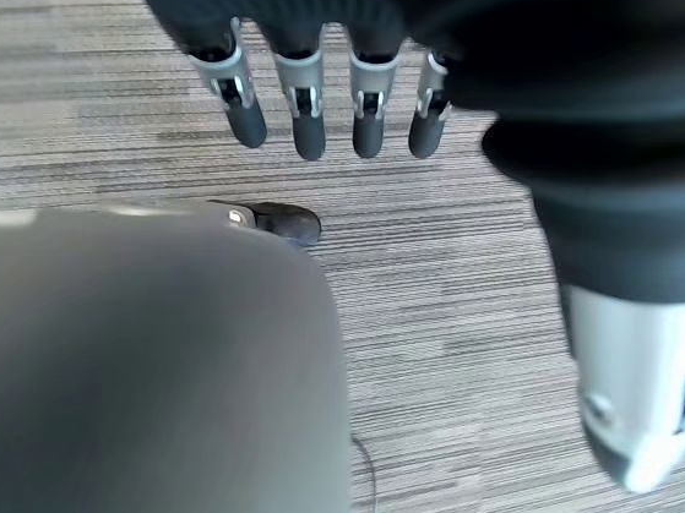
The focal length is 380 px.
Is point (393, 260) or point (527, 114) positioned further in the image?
point (393, 260)

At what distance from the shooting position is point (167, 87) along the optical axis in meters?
0.560

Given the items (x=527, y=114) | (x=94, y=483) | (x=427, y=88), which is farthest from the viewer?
(x=427, y=88)

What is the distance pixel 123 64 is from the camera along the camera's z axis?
55.1 centimetres

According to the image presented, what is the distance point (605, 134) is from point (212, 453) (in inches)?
5.46

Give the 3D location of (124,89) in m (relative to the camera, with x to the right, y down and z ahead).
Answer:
(-0.308, -0.235, 0.554)

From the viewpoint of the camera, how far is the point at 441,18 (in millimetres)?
66

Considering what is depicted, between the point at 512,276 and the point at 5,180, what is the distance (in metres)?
0.824

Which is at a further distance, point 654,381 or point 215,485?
point 215,485

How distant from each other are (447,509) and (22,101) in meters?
1.063

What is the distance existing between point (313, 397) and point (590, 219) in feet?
0.411

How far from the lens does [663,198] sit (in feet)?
0.206

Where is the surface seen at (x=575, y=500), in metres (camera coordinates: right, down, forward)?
(0.551, 0.578, 0.888)

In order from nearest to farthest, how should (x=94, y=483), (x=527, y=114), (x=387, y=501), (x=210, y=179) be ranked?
(x=527, y=114) < (x=94, y=483) < (x=210, y=179) < (x=387, y=501)

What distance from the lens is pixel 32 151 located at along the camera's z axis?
1.796ft

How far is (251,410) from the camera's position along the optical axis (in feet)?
0.464

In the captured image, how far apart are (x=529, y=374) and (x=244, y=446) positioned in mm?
793

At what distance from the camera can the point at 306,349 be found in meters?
0.175

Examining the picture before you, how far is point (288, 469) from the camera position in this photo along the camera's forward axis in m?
0.136

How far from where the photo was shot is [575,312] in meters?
0.092

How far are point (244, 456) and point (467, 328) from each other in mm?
667

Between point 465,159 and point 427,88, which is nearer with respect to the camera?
point 427,88

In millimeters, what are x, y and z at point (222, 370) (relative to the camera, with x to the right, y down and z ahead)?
(-46, 44, 148)
